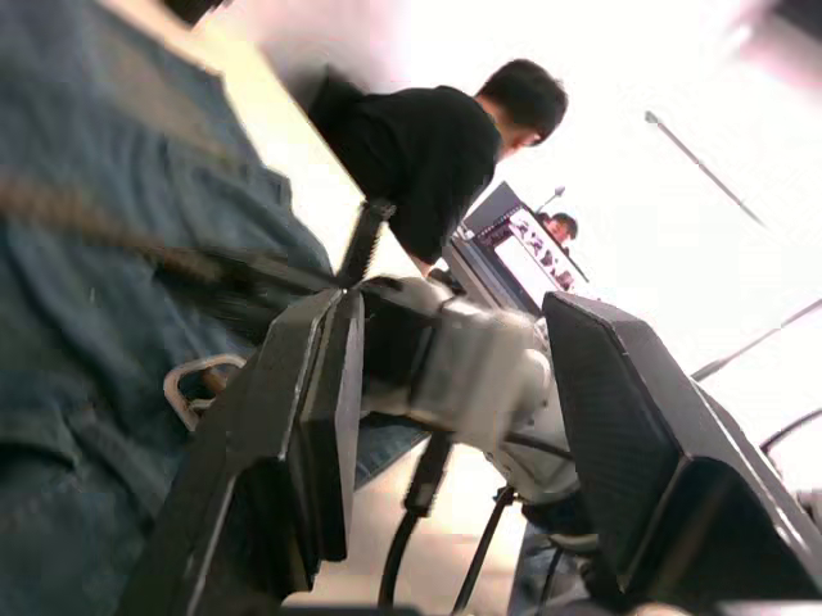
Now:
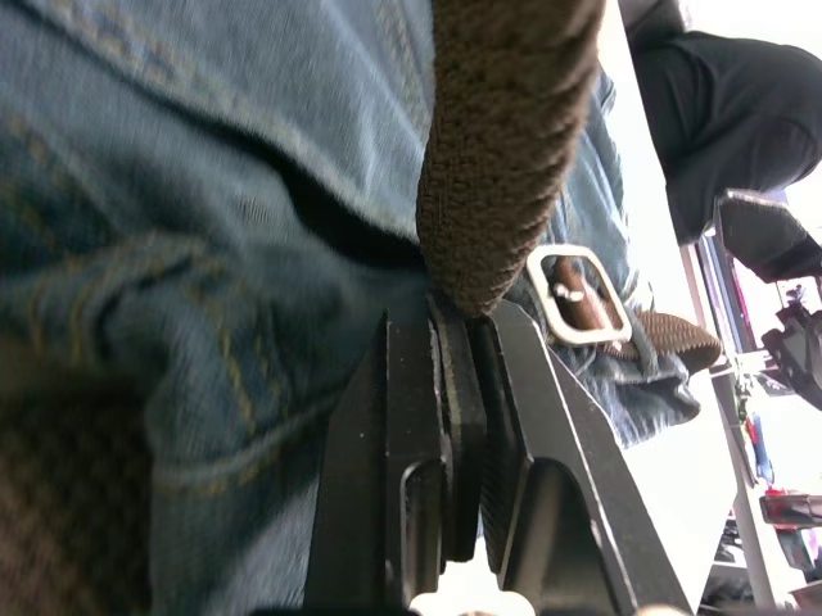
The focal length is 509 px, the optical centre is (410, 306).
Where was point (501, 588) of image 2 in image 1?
out of view
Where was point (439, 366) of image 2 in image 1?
moved
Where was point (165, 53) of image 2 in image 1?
out of view
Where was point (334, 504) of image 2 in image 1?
on the gripper
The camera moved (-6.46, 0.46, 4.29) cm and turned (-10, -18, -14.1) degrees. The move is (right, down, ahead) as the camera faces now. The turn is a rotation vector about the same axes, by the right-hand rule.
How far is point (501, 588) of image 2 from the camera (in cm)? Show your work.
Same point in image 1: out of view, so can't triangulate
Estimated depth ≈ 6.4 cm
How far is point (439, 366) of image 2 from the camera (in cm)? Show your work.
Same point in image 1: it moved, so can't triangulate
Estimated depth ≈ 6.8 cm
